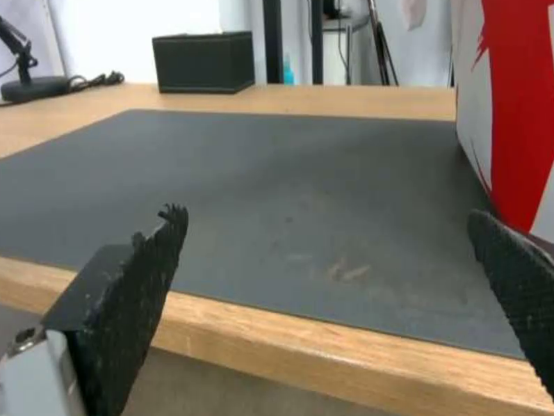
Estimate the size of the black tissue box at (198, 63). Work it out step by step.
Actual size ≈ 22.9 cm
Edges: (156, 66), (253, 61)
Size in the image = √((253 - 156)² + (66 - 61)²) = 97 px
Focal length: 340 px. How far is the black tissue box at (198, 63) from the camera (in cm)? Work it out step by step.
Distance from the camera = focal length × actual size / size in the image = 340 × 22.9 / 97 = 80.3 cm
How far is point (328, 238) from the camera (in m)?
0.291
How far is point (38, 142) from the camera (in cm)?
54.8
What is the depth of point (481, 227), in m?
0.120
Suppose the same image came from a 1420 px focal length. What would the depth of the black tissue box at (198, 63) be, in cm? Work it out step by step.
Distance from the camera = focal length × actual size / size in the image = 1420 × 22.9 / 97 = 335.2 cm
